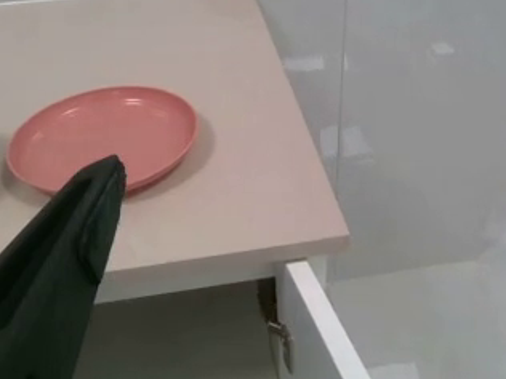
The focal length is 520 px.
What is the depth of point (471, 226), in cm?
136.5
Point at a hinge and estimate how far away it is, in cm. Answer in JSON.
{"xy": [279, 330], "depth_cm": 46.8}
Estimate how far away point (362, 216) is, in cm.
129.1
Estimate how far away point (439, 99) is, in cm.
109.8
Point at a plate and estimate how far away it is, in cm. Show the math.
Pixel: (132, 122)
Edge pixels: (11, 141), (194, 137)
Span in pixels = √((194 − 11)² + (141 − 137)²) = 183 px
Real span ≈ 16.6 cm
Depth = focal length × real span / span in pixels = 520 × 16.6 / 183 = 47.2 cm
